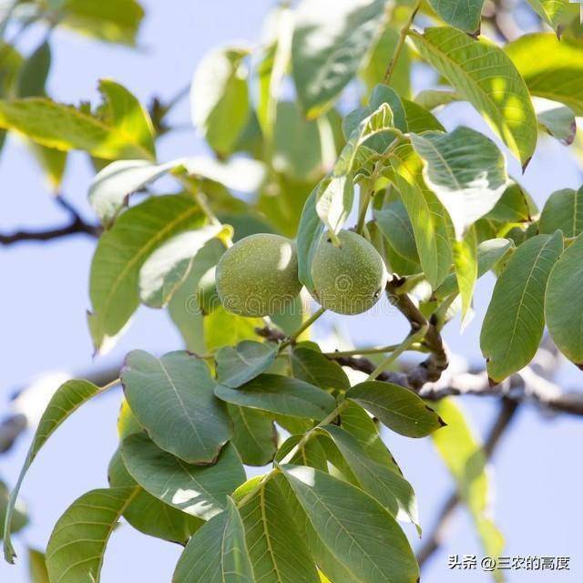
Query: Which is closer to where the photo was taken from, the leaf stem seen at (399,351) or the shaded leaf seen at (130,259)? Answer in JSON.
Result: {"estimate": "leaf stem"}
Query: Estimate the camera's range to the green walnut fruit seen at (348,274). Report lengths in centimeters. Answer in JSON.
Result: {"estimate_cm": 65.4}
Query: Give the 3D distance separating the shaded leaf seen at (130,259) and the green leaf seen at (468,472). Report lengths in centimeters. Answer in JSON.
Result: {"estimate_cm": 27.2}
